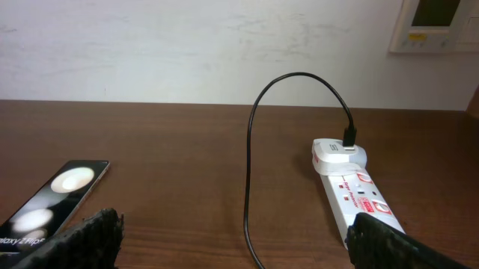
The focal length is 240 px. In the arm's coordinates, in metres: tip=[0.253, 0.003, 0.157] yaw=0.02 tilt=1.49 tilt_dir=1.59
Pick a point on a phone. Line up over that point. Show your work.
Phone: pixel (40, 217)
Spot straight below the gripper: below the picture
Offset right in the picture ≈ -0.246 m
Offset up in the picture ≈ 0.144 m
Picture right, in the arm's axes = (cos(yaw), sin(yaw)) = (cos(0.02), sin(0.02)) = (1.000, 0.020)
Picture up, in the arm's axes = (-sin(yaw), cos(yaw)) = (-0.020, 1.000)
Move = offset right * picture right + offset up * picture up = -0.246 * (1.000, 0.020) + 0.144 * (-0.020, 1.000) = (-0.249, 0.139) m
New position = tip + move = (0.253, 0.003) + (-0.249, 0.139) = (0.004, 0.142) m
Distance to move = sqrt((-0.249)^2 + 0.139^2) = 0.285 m
Already lined up (within 0.02 m)? 0.285 >= 0.02, so no
